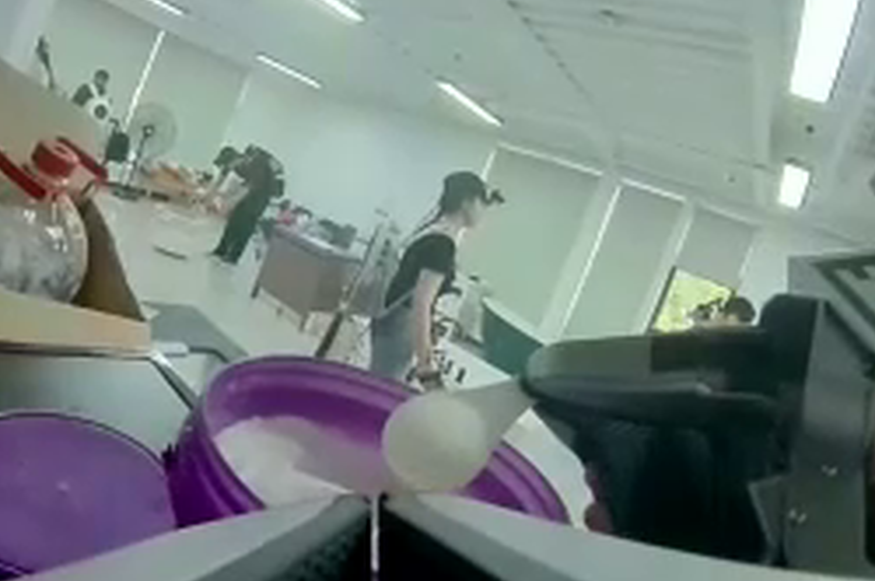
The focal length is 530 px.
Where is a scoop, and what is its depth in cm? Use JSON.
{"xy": [439, 435], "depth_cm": 22.6}
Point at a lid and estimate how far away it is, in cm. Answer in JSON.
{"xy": [29, 491], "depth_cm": 27.9}
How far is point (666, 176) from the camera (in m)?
3.99
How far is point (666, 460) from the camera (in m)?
0.19
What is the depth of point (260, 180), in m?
4.60
